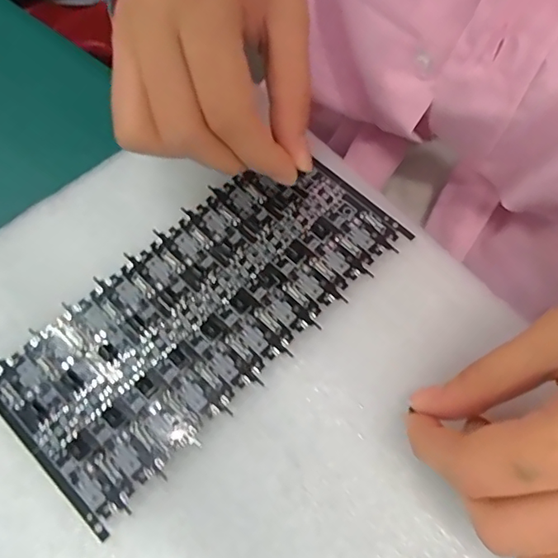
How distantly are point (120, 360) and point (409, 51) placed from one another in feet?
0.54

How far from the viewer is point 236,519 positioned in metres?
0.17

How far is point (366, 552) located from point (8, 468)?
0.13 m

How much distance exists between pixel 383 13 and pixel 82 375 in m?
0.18

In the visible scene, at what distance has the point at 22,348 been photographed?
20.2 centimetres

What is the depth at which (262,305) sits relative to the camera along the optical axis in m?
0.20

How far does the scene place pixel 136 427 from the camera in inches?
7.28

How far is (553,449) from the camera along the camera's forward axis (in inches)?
4.47

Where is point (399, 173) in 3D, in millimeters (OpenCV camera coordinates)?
(70, -60, 292)

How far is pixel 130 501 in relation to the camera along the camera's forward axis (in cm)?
17.4

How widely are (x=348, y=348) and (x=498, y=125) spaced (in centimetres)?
10.6

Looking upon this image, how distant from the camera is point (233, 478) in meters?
0.18

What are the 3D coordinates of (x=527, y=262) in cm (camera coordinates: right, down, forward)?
(13.6, -0.9, 26.9)

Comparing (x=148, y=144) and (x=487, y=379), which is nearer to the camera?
(x=487, y=379)

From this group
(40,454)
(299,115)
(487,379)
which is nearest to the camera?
(487,379)

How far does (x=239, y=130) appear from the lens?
0.615ft

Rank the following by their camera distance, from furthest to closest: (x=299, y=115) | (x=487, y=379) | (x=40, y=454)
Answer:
1. (x=299, y=115)
2. (x=40, y=454)
3. (x=487, y=379)

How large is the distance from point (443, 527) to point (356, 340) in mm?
74

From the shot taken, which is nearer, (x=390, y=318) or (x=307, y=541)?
(x=307, y=541)

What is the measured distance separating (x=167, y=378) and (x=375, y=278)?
0.301ft

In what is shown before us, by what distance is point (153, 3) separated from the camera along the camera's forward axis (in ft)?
0.57

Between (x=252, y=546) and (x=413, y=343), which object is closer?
(x=252, y=546)

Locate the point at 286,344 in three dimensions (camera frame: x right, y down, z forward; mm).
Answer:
(3, 26, 197)
